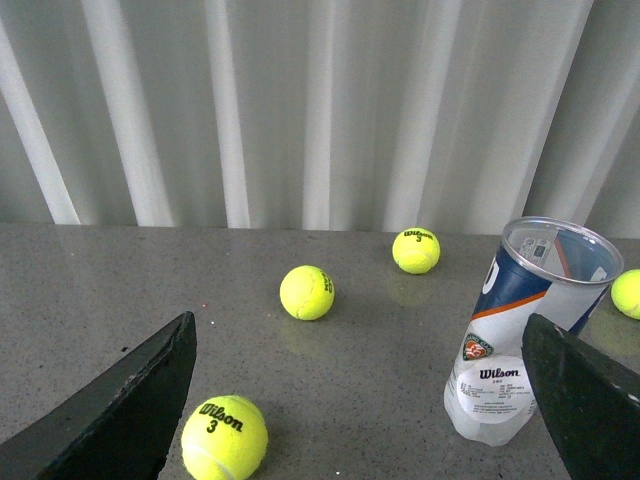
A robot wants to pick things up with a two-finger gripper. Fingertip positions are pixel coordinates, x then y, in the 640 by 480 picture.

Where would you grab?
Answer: [[389, 253], [443, 255]]

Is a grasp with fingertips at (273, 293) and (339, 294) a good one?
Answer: Yes

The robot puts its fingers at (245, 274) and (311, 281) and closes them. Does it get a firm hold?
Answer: No

